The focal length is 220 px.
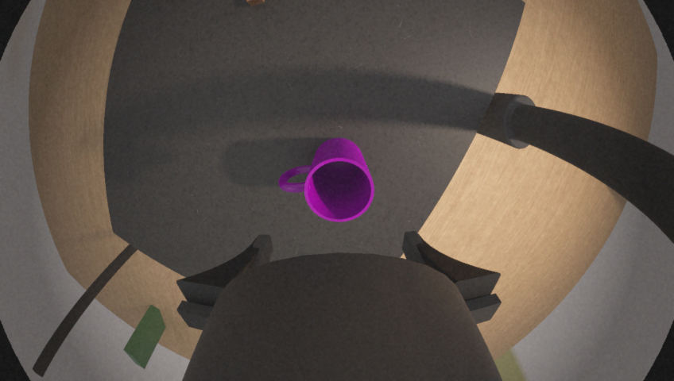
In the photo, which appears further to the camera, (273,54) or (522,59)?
(522,59)

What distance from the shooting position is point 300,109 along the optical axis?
281 millimetres

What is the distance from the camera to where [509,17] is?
205mm

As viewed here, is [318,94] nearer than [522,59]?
Yes

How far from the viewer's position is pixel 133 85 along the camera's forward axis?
24.6 cm

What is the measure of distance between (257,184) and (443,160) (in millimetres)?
282

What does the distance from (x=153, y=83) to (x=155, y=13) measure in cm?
13.1

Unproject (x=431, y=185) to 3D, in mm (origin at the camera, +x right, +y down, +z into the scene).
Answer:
(146, -8, 325)

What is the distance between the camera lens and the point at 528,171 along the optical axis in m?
1.183

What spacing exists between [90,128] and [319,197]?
7.426ft

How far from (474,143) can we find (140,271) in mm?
3148

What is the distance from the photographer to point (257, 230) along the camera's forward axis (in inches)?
14.12

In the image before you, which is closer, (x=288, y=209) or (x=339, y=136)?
(x=339, y=136)

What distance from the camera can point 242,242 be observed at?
0.370 metres

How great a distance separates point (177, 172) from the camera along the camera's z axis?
0.315 m

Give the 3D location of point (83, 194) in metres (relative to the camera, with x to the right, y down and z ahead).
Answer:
(-2.678, 0.046, 1.261)

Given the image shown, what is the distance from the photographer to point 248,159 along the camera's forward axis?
30.8 cm
